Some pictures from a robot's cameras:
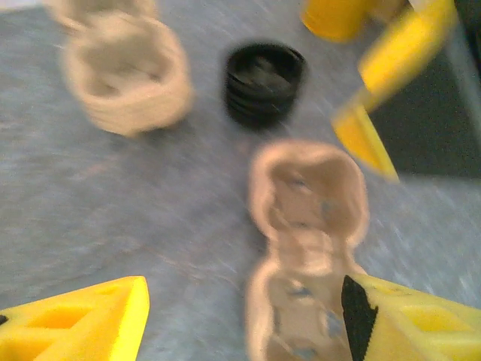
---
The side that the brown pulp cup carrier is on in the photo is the left.
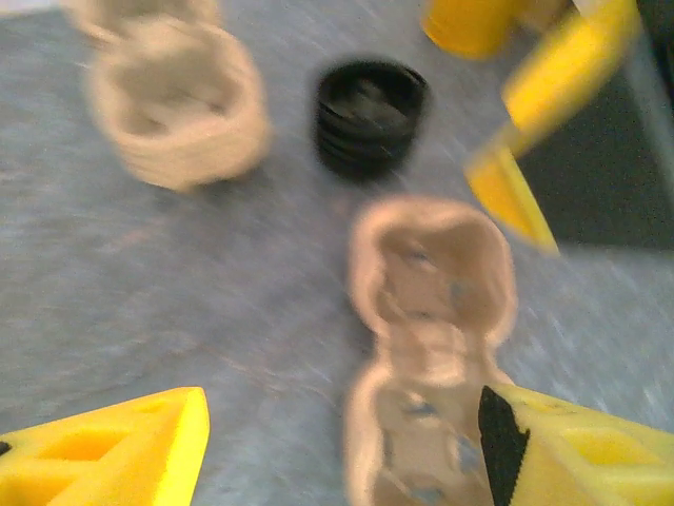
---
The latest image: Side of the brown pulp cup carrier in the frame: left.
